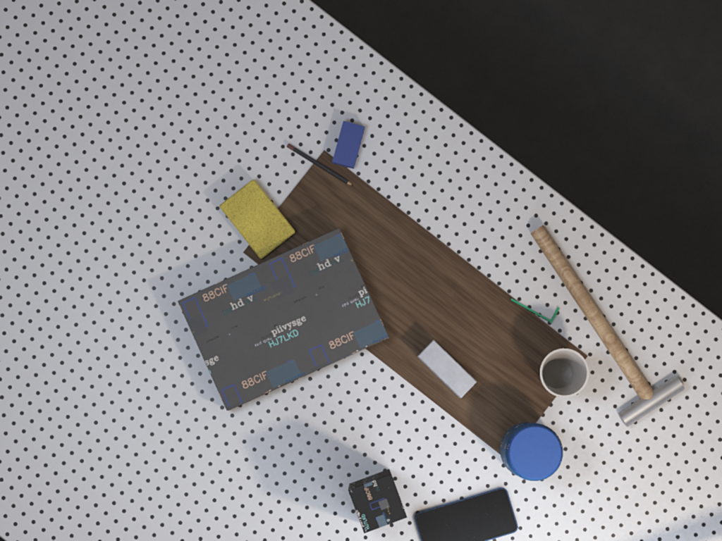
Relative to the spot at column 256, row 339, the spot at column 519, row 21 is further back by 0.8 meters.
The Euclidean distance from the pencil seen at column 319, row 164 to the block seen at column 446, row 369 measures 0.4 meters.
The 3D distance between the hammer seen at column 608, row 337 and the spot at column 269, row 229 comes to 0.6 meters.
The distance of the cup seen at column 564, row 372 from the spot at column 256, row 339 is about 0.5 meters.
